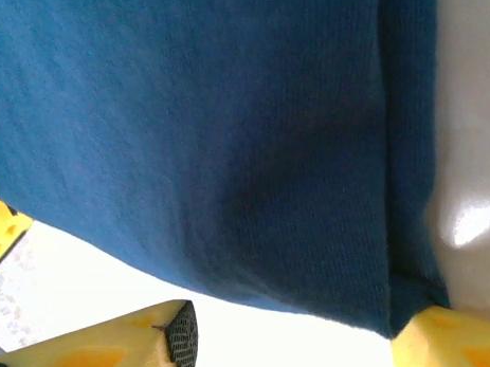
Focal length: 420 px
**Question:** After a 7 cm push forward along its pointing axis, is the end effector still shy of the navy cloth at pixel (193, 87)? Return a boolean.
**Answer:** False

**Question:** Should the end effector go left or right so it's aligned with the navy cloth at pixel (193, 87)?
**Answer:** Left

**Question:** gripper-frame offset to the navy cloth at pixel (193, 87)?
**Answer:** Left 2.4 cm / up 4.5 cm / forward 2.9 cm

